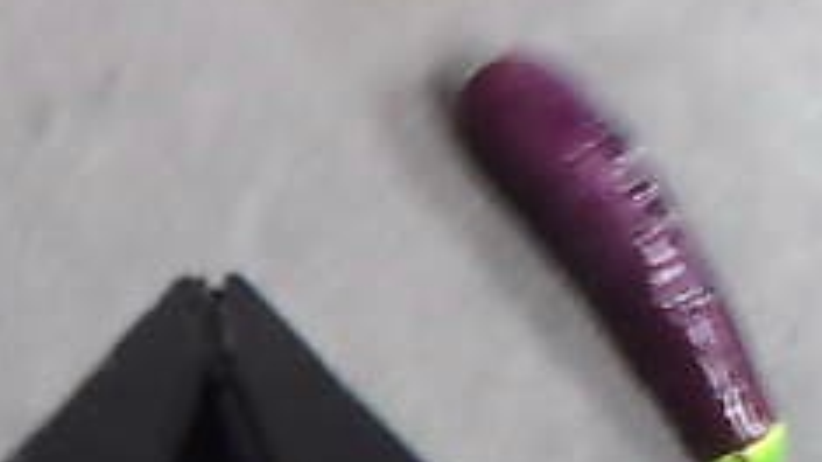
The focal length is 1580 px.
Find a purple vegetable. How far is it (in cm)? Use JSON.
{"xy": [627, 257], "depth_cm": 51.0}
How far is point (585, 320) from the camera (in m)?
0.526
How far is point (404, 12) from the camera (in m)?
0.554
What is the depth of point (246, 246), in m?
0.481
